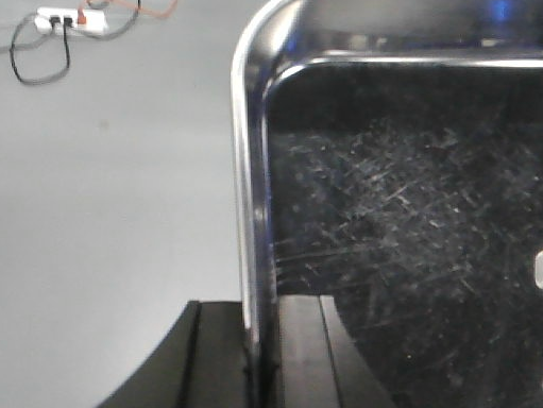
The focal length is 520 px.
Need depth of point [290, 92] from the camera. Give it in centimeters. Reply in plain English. The camera sees point [290, 92] at a depth of 18.9 cm.
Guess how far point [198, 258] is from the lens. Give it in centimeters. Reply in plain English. In camera coordinates, point [198, 258] has a depth of 133.9 cm.
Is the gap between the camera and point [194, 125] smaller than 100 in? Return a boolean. True
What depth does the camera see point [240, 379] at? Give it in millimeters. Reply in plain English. The distance between the lens and point [240, 379] is 96 mm.
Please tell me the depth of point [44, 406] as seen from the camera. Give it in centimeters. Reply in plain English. From the viewpoint of this photo, point [44, 406] is 107.4 cm away.
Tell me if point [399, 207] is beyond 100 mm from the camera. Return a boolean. True
